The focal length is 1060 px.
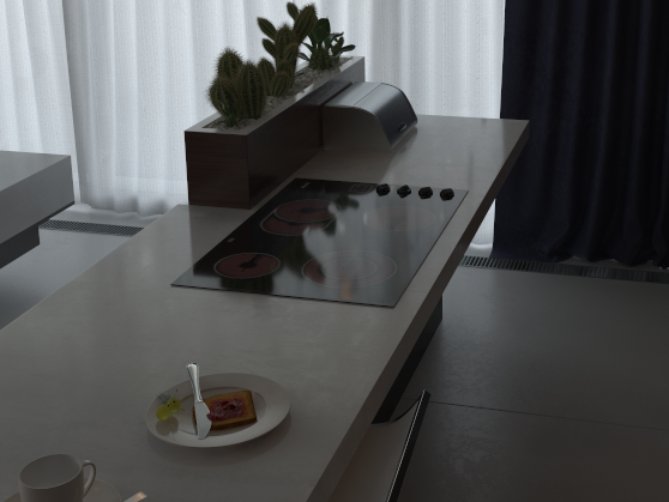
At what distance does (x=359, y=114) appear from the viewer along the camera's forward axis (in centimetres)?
322

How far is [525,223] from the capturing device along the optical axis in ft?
14.5

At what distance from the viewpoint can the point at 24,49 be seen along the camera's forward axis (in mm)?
4984

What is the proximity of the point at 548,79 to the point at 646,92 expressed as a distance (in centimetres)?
39

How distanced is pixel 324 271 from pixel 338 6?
2233 mm

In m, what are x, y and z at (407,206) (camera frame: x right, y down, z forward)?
(0.19, -0.12, 2.78)

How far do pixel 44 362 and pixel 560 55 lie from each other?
2.65 metres

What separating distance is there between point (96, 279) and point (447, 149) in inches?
50.1

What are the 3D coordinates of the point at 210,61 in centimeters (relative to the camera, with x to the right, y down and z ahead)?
(-55, -83, 464)

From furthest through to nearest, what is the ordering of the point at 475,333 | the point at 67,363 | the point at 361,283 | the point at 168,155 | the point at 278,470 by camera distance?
the point at 168,155
the point at 475,333
the point at 361,283
the point at 67,363
the point at 278,470

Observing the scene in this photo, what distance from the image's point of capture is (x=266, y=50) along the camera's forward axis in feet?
10.3

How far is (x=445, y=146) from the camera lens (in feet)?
10.8

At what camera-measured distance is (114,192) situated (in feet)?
16.6

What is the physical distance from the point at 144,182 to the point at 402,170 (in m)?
2.15

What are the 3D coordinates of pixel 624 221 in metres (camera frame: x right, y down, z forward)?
(1.17, -0.12, 4.24)

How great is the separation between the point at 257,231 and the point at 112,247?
2.19 meters

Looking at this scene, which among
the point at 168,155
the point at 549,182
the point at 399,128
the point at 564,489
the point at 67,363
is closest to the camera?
the point at 67,363

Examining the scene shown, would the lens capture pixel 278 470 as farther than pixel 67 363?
No

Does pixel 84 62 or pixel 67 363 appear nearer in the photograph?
pixel 67 363

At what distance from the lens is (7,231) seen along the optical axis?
3.94 meters

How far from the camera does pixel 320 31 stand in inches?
135

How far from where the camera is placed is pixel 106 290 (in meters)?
2.37
